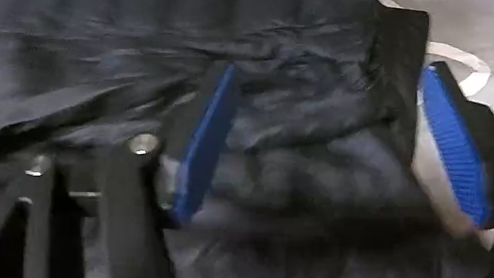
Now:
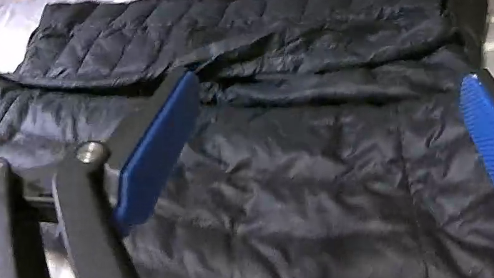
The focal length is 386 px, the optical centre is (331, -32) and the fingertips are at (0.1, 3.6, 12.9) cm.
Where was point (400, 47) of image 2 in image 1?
[300, 128]
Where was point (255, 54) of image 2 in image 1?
[90, 117]
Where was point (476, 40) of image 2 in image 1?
[412, 100]
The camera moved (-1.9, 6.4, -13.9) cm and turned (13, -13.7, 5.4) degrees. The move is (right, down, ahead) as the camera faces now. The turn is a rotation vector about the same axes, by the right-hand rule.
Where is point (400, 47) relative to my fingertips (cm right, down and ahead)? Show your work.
Match in image 1: (300, 128)
Lens distortion: large, but it has little effect on this depth
With the camera's turn undone = (300, 128) rotated by (-13, 13.7, -5.4) degrees = (418, 245)
Shift in y = 245 - 47 = 198 px
Pixels from centre = 245 - (-32) = 277 px
Depth = (focal length * move down - pixels from centre * move ahead) / shift = (386 * 6.4 - 277 * (-13.9)) / 198 = (2470.4 - (-3850.3)) / 198 = 6320.7 / 198 = 31.9 cm
Right of the camera ≈ 5.8 cm
Down from the camera ≈ 6.7 cm
Offset = (right, down, depth) - fingertips = (5.8, 6.7, 31.9) - (0.1, 3.6, 12.9) = (5.7, 3.1, 19.0) cm
Between the fingers? no
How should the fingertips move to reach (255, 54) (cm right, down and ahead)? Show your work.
Match in image 1: (90, 117)
Lens distortion: too large to triangulate
Depth by eye ≈ 32.5 cm
Right of the camera ≈ -6.6 cm
Down from the camera ≈ 7.5 cm
Offset = (right, down, depth) - fingertips = (-6.6, 7.5, 32.5) - (0.1, 3.6, 12.9) = (-6.7, 3.9, 19.6) cm
Between the fingers? no
